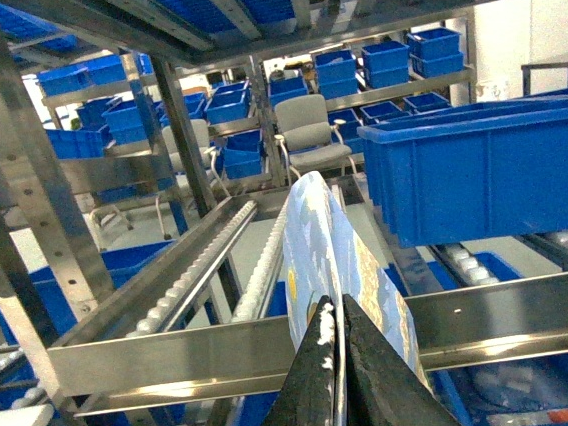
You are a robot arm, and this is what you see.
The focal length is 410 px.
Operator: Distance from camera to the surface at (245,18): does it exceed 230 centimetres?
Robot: no
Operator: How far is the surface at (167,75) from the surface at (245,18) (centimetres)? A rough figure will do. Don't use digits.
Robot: twenty-nine centimetres
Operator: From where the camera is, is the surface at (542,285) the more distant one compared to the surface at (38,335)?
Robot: no
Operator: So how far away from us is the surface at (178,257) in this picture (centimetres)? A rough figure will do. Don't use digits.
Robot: eighty-nine centimetres
